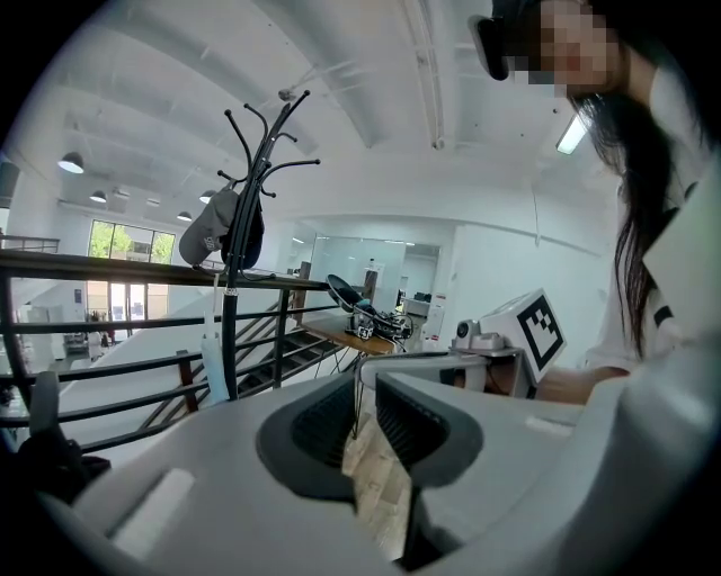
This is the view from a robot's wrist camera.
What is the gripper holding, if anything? The gripper doesn't appear to be holding anything.
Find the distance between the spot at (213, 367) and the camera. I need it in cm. Roughly 42 cm
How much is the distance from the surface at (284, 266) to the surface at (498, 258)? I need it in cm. Roughly 408 cm
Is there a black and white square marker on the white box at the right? Yes, the white box has a black and white square marker on it.
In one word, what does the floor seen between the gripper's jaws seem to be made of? Wood
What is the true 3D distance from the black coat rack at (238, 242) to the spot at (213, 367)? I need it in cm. Roughly 42 cm
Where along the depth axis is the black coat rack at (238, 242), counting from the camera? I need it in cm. Roughly 47 cm
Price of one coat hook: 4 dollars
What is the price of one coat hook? 4 dollars
